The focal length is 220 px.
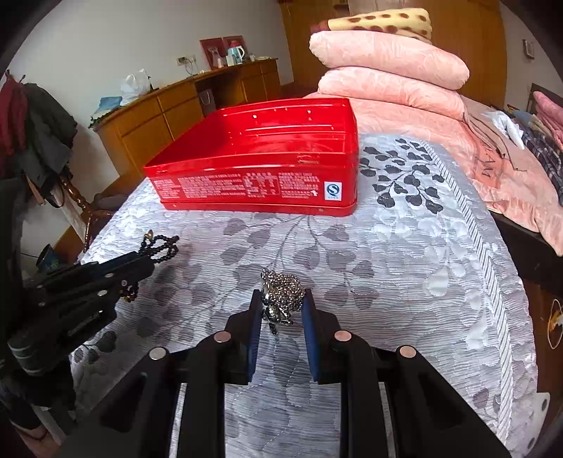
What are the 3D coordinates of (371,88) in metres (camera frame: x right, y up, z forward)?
(0.354, 0.590, 0.640)

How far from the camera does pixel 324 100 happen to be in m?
0.31

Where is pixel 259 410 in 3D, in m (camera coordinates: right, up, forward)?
(-0.014, -0.107, 0.105)

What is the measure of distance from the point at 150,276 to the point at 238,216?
4.49 inches

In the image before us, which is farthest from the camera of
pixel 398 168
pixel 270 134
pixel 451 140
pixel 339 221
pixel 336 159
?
pixel 451 140

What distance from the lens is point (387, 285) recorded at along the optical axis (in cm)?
15.0

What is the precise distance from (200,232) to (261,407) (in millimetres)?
180

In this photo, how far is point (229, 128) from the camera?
38.3 centimetres

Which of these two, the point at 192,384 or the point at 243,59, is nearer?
the point at 192,384

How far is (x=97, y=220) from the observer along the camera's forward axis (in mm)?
1110

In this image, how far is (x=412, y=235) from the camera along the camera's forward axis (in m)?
0.18

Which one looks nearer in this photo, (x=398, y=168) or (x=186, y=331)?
(x=186, y=331)

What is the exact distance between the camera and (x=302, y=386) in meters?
0.11

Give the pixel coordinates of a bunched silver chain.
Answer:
(283, 291)

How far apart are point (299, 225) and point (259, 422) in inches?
6.69

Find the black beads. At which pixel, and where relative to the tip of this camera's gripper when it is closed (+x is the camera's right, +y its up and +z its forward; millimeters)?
(162, 247), offset (-112, 30, 51)

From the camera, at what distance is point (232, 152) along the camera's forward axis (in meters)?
0.35

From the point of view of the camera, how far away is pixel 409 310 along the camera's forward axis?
13.3 centimetres

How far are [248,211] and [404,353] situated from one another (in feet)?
0.66
